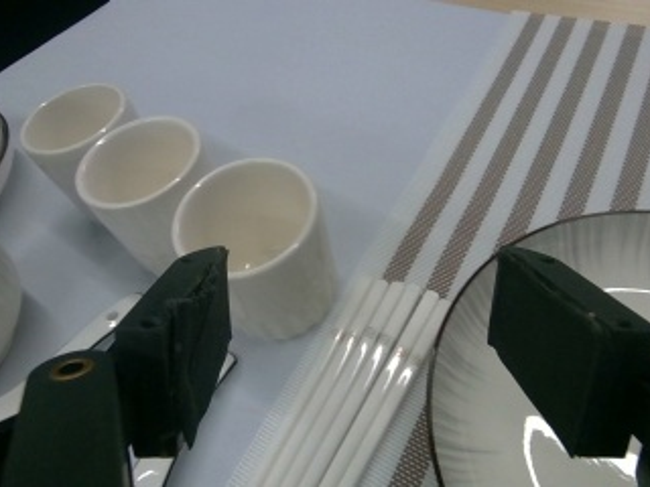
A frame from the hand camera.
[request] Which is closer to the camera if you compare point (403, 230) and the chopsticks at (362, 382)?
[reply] The chopsticks at (362, 382)
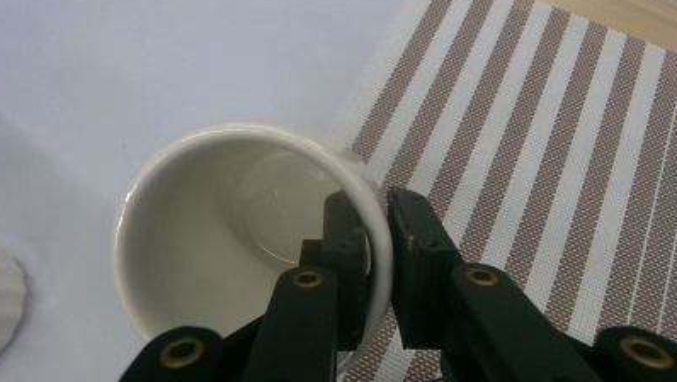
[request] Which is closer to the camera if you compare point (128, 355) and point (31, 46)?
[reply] Point (128, 355)
